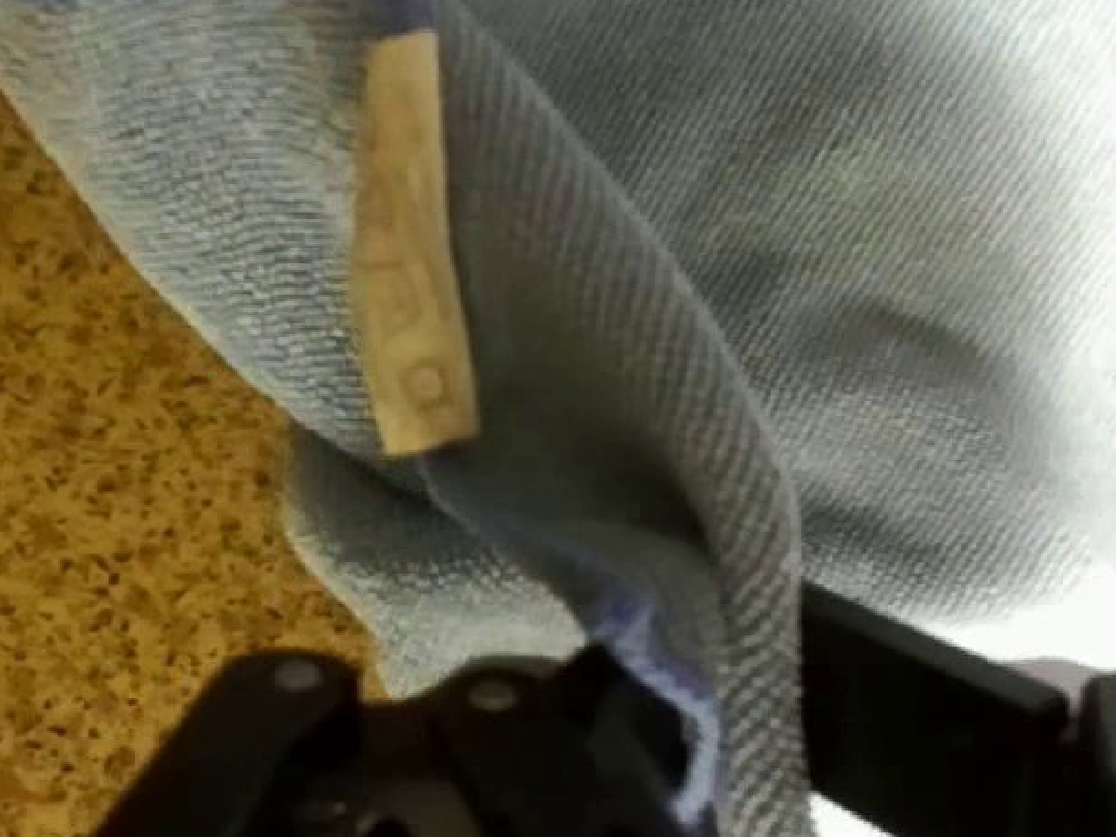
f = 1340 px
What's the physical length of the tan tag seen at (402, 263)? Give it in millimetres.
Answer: 48 mm
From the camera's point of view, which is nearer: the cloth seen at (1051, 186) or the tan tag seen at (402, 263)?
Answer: the tan tag
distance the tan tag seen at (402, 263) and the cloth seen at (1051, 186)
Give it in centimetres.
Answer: 13 cm
